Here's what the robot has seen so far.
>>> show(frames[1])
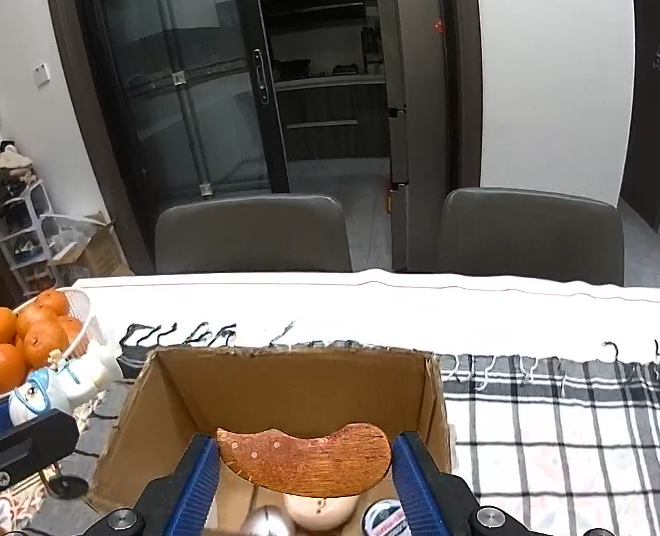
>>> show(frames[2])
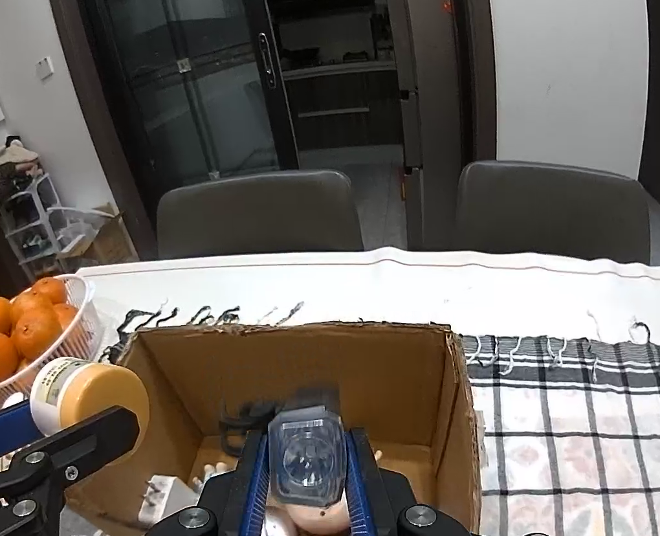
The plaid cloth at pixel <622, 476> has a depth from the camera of 10.0 inches.
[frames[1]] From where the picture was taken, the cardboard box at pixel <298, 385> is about 12.3 inches away.
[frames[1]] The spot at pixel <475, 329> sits 20.1 inches from the camera.
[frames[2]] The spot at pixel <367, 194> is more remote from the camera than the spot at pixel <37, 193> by 44.7 inches.
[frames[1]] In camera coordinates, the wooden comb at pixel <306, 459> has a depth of 4.2 inches.
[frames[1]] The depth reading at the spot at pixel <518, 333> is 19.6 inches.
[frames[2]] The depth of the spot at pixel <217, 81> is 53.5 inches.
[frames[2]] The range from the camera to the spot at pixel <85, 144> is 56.9 inches.
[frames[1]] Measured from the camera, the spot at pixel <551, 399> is 15.7 inches away.
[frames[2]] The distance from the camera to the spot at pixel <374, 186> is 103.9 inches.
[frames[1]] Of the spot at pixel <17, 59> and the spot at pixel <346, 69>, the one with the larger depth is the spot at pixel <346, 69>.
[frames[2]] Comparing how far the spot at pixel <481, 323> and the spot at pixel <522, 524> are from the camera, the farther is the spot at pixel <481, 323>.
